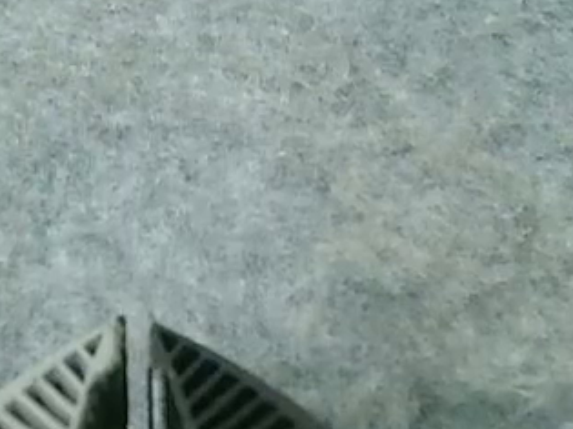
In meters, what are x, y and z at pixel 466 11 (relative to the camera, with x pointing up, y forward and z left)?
(0.061, 0.253, -0.054)

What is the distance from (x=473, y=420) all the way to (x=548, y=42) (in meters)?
0.12

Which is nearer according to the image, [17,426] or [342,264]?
[17,426]

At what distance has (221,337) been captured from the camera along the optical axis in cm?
18.9

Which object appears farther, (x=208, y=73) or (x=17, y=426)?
(x=208, y=73)

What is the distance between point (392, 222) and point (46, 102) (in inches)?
3.71

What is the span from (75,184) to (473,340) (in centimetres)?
10.3

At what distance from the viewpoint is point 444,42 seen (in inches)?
9.49

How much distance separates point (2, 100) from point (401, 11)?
4.57 inches

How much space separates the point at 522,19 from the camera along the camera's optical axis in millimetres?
255

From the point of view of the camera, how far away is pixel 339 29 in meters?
0.23

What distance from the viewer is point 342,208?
0.687 feet

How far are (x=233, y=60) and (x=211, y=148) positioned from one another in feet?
0.09

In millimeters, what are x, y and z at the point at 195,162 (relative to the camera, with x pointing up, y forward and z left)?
(13, 209, 23)

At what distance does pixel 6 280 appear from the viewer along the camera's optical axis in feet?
0.62

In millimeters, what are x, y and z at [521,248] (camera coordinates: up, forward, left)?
(-8, 211, -58)

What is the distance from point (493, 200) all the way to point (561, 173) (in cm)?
2.2

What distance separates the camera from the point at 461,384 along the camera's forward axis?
189mm

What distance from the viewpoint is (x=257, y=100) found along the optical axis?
0.22 m

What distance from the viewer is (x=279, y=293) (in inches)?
7.72

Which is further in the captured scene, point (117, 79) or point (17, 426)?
point (117, 79)
